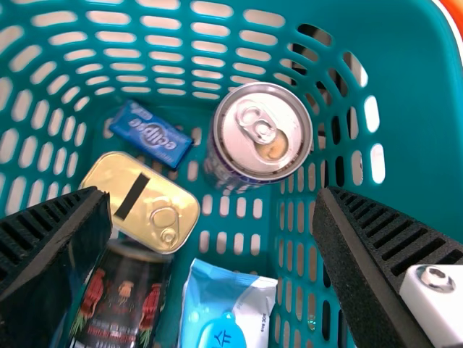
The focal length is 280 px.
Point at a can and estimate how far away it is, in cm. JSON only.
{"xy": [121, 306], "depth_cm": 21.4}
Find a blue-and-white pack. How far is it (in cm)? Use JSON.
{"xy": [227, 304], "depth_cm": 23.8}
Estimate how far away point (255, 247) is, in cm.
29.8
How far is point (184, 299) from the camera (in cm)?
24.0
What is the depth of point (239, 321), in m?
0.233
